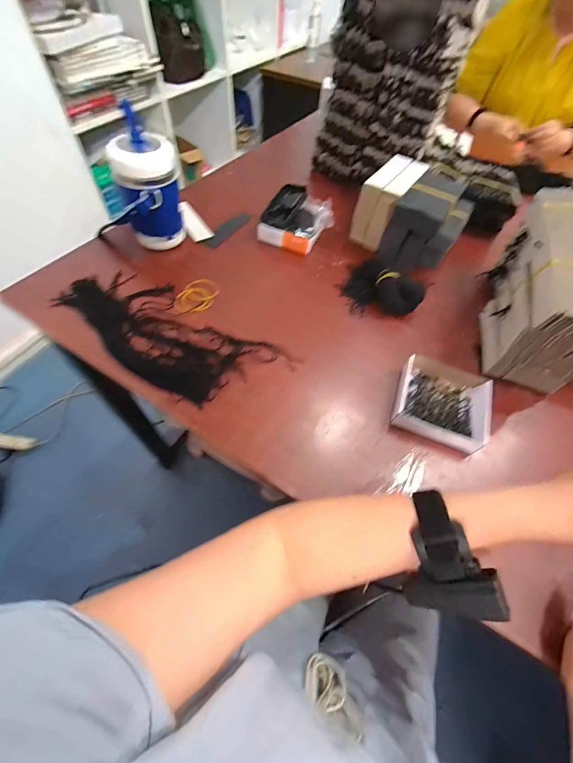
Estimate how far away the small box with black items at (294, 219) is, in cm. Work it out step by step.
Edges: (303, 186), (269, 245)
Physical size ~ 12.4 cm
Apparent size = sqrt((303 - 269)**2 + (245 - 186)**2) = 68 px
Focal length ~ 320 px
Distance = focal length * physical size / apparent size = 320 * 12.4 / 68 = 58.4 cm
